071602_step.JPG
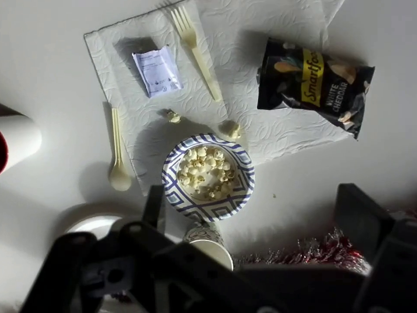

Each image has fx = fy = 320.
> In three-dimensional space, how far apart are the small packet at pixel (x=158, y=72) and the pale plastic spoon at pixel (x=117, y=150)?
about 15.0 centimeters
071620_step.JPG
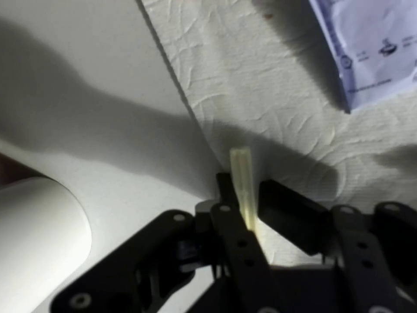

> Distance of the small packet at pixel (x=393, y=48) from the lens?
about 12.8 centimeters
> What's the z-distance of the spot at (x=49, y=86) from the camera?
about 19.7 centimeters
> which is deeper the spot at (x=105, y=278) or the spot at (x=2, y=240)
the spot at (x=2, y=240)
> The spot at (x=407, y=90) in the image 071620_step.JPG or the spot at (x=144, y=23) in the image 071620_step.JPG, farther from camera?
the spot at (x=144, y=23) in the image 071620_step.JPG
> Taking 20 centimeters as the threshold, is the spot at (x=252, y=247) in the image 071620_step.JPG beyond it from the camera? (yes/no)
no
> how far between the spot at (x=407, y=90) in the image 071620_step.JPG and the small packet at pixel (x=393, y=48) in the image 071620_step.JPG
about 2.2 centimeters
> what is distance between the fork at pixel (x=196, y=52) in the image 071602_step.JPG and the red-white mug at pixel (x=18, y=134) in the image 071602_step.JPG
about 30.0 centimeters
